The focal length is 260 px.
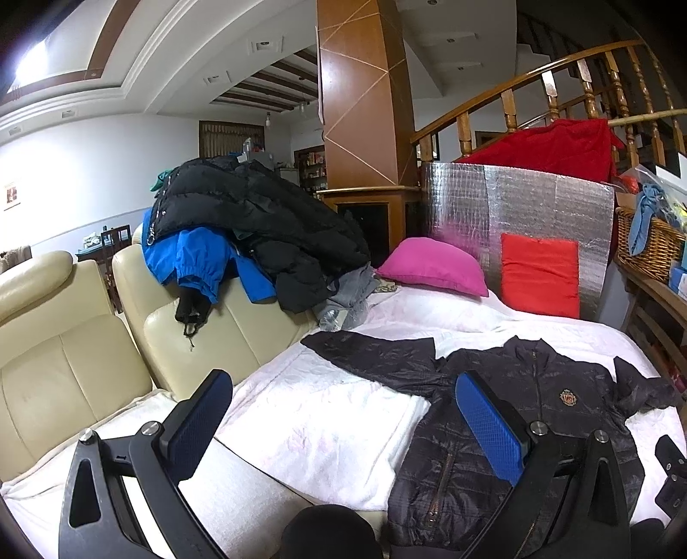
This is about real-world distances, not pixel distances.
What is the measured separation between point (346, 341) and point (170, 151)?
427.6cm

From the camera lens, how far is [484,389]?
3.46 inches

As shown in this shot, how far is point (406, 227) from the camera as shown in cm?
118.5

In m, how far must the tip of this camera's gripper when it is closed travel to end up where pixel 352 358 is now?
0.558

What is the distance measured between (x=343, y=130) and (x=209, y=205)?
823 mm

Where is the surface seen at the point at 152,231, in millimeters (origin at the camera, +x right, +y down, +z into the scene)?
(-509, -171, 561)

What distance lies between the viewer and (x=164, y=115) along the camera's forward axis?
274.2 cm

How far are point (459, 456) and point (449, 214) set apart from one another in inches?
43.61

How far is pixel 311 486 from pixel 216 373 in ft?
1.351

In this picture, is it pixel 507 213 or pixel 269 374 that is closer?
pixel 269 374

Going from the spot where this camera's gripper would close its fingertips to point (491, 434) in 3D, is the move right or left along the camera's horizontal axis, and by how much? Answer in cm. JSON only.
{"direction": "right", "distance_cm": 5.3}

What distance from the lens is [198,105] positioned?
9.563ft

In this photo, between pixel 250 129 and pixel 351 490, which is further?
pixel 250 129

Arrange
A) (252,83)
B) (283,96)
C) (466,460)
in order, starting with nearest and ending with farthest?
1. (466,460)
2. (252,83)
3. (283,96)

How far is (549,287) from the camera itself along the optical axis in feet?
2.793

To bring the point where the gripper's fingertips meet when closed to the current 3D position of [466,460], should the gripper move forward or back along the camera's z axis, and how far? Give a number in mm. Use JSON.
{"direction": "forward", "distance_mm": 212}

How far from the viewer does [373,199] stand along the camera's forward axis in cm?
113.7

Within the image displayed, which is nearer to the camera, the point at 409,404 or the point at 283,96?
the point at 409,404

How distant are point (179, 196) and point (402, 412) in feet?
2.551

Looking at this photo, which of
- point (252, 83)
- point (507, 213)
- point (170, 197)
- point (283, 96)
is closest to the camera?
point (170, 197)

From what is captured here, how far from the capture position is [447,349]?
68.5 cm

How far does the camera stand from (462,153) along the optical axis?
3.549 ft

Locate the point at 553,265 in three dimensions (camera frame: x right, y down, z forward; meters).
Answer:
(0.926, -0.132, 0.874)

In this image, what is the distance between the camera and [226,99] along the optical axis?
3108mm

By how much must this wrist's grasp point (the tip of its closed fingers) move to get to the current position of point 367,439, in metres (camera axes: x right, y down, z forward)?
(0.048, 0.235, 0.310)

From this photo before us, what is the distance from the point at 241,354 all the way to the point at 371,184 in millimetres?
906

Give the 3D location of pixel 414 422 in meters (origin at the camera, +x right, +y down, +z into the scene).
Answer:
(0.141, 0.247, 0.459)
